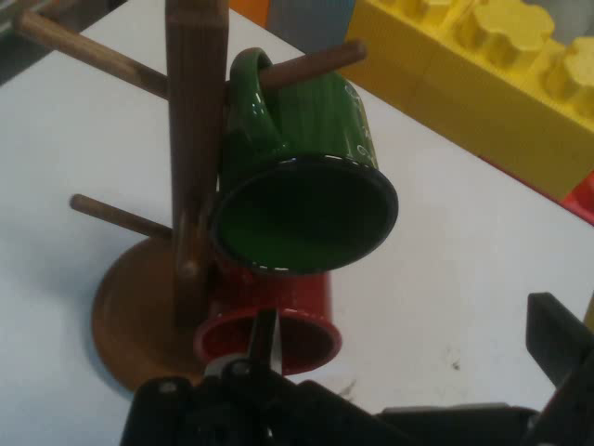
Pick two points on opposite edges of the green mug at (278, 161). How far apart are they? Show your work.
Physical span ≈ 7.4 cm
Edges: (221, 154), (383, 176)
Span in pixels = sqrt((383 - 221)^2 + (176 - 154)^2) = 163 px
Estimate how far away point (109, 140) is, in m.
0.519
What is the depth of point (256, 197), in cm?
30.8
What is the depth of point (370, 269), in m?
0.498
